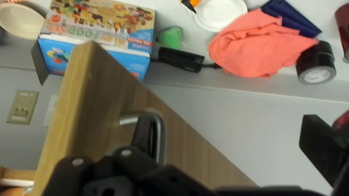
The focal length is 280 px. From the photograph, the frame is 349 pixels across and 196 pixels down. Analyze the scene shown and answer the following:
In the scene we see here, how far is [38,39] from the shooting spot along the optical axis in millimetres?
671

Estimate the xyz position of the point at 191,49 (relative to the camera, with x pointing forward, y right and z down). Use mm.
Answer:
(961, 62, -170)

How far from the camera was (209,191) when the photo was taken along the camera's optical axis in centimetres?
8.7

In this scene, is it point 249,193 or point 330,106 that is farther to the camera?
point 330,106

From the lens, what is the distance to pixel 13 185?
1.617 feet

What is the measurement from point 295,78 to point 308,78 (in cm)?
11.7

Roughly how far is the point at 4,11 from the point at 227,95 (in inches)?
29.85

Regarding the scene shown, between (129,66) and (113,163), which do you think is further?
(129,66)

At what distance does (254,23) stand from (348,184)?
2.527ft

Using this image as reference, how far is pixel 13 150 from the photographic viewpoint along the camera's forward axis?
0.815m

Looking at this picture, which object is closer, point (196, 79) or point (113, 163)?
point (113, 163)

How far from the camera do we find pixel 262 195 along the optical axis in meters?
0.094

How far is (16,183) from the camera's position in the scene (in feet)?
1.586

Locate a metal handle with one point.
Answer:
[161,138]

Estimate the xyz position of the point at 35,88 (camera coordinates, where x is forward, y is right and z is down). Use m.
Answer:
(0.897, -0.452, -0.032)

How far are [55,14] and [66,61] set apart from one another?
125mm

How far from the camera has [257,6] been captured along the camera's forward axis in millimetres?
777

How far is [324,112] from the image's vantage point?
1.007 metres
